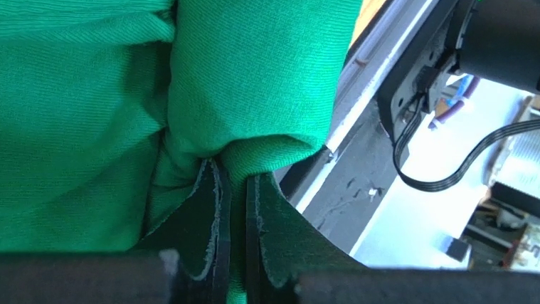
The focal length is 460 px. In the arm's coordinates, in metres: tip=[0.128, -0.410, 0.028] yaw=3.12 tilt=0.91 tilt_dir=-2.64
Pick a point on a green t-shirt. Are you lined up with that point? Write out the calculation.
Green t-shirt: pixel (69, 11)
Where the gripper would land if lowered vertically: (200, 147)
Gap right in the image ≈ -0.044 m
Gap up in the image ≈ 0.058 m
Image right, in the arm's axes = (cos(yaw), sin(yaw)) = (cos(3.12), sin(3.12)) = (-1.000, 0.022)
Image up, in the arm's axes = (-sin(yaw), cos(yaw)) = (-0.022, -1.000)
Move = gap right * image right + gap up * image up = -0.044 * (-1.000, 0.022) + 0.058 * (-0.022, -1.000) = (0.043, -0.059) m
New position = tip + move = (0.128, -0.410) + (0.043, -0.059) = (0.171, -0.469) m
Distance to move = sqrt(0.043^2 + (-0.059)^2) = 0.073 m
Lined up (within 0.02 m)? 0.073 >= 0.02, so no
